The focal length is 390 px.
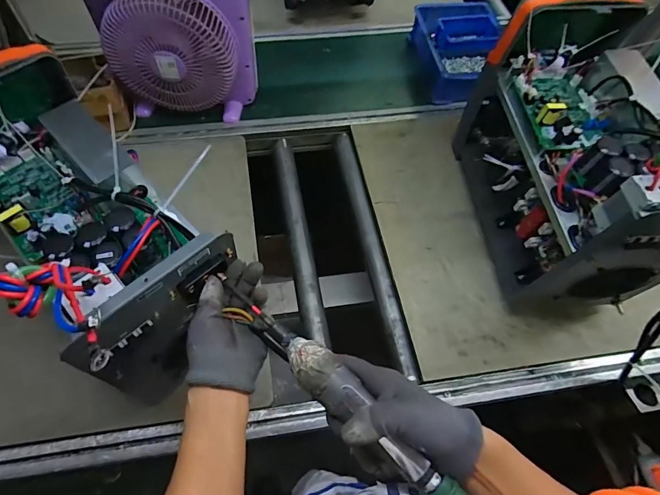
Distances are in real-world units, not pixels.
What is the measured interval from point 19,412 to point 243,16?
794 millimetres

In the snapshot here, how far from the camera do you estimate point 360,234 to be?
84.6 cm

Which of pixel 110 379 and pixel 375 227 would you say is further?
pixel 375 227

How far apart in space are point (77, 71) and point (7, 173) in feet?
1.39

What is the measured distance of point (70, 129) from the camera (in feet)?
1.68

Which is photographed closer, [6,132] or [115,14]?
[6,132]

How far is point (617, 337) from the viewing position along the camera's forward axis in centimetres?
73.7

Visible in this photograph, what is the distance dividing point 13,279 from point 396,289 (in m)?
0.60

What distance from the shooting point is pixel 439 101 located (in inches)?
39.77

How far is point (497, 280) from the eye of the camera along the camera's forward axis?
0.78 meters

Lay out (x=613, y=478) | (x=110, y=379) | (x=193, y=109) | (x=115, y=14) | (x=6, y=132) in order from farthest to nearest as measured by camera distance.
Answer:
(x=613, y=478) → (x=193, y=109) → (x=115, y=14) → (x=6, y=132) → (x=110, y=379)

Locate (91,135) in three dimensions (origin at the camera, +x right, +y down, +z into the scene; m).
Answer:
(-0.328, -0.153, 0.515)

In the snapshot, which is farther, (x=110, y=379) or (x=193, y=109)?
(x=193, y=109)

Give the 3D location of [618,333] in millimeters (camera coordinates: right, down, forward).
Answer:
(509, 154, 743)

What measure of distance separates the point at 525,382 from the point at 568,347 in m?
0.10

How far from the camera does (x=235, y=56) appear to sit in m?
0.80

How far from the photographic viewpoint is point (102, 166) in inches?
19.19

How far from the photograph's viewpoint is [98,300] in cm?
37.3

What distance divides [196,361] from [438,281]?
533 mm

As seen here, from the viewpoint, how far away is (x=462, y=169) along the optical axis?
902 mm

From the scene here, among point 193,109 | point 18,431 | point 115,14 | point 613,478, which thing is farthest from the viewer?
point 613,478

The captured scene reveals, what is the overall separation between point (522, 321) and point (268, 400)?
18.75 inches

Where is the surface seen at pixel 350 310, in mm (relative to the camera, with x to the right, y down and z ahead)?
(39, 128, 794)
